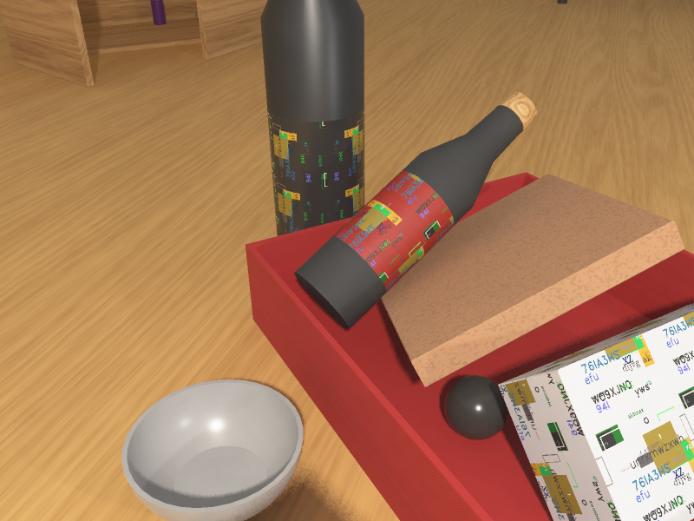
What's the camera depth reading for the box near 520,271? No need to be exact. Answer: about 0.43 metres
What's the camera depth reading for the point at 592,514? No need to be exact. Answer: about 0.35 metres
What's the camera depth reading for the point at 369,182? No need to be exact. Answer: about 0.83 metres
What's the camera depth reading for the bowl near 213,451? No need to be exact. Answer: about 0.44 metres
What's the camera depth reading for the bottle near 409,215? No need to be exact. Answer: about 0.49 metres
